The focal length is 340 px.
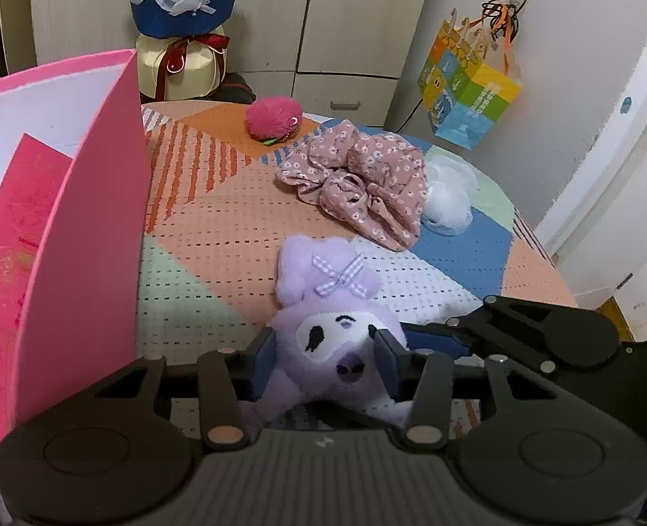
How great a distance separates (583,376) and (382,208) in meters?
0.166

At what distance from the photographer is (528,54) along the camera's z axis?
1.636 ft

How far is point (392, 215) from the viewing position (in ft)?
0.776

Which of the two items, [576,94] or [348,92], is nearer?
[576,94]

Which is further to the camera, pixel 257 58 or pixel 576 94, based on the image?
pixel 257 58

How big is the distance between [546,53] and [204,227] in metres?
0.686

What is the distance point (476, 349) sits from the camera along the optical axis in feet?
0.518

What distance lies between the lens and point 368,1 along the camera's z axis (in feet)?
2.297

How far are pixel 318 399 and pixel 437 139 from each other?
86.7 cm

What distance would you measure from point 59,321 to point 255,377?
0.066 metres

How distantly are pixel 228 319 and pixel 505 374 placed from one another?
0.154m

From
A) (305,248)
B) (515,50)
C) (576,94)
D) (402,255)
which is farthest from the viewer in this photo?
(515,50)

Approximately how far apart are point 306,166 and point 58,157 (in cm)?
17.9

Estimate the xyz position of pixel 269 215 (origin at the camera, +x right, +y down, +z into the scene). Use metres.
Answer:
(-0.041, -0.036, 0.249)

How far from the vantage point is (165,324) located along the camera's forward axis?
0.592 feet

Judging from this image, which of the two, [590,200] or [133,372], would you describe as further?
[590,200]

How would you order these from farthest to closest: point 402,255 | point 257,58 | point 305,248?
point 257,58, point 402,255, point 305,248

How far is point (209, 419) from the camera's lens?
64 mm

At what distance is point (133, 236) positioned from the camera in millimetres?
185

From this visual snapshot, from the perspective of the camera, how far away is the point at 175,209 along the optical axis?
233 mm

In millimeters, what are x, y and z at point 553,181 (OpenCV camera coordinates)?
(439, -152, 523)

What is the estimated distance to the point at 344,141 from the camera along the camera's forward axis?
242 mm

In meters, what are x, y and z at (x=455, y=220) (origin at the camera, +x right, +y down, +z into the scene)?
(0.109, -0.035, 0.265)
